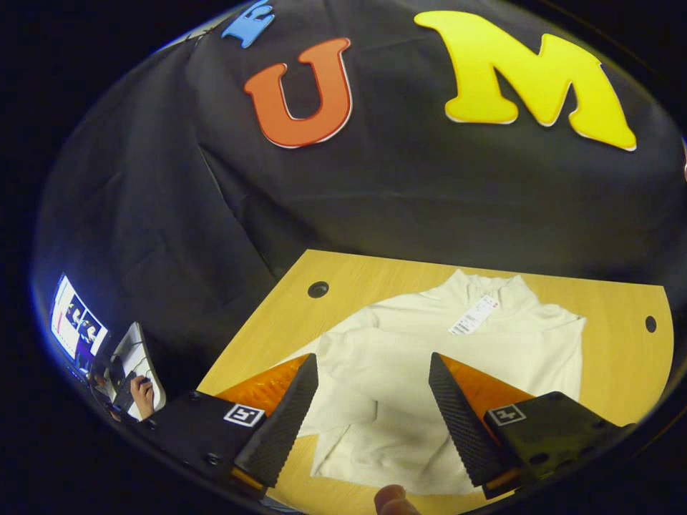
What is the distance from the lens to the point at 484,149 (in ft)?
0.982

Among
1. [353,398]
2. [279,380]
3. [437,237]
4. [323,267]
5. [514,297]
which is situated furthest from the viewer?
[323,267]

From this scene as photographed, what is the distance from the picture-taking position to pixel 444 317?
392 millimetres

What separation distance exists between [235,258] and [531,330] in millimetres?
901

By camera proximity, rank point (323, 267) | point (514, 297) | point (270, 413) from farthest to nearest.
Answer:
point (323, 267) > point (514, 297) > point (270, 413)

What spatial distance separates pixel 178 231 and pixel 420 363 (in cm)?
81.5

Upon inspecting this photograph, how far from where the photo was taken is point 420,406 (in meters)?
0.263

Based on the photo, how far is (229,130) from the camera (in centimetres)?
52.5

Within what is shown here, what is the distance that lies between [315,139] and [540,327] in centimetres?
63.9

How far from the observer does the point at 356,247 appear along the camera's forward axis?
637mm

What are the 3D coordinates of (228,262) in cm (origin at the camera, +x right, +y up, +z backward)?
(-42.8, -1.9, -77.5)

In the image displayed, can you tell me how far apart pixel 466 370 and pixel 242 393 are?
0.124 m

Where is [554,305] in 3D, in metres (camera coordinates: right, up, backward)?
(0.416, -0.109, -0.302)

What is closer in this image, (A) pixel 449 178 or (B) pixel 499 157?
(B) pixel 499 157

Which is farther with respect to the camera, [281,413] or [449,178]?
[449,178]

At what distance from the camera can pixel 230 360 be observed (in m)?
0.449

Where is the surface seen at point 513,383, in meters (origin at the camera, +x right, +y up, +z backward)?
(0.260, -0.227, -0.233)

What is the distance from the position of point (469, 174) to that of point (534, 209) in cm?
15.3

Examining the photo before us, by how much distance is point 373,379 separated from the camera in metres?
0.327

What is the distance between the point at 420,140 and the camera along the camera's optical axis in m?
0.351

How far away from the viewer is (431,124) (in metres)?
0.317

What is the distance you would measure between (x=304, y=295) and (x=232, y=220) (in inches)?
16.63

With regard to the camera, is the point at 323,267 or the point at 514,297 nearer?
the point at 514,297
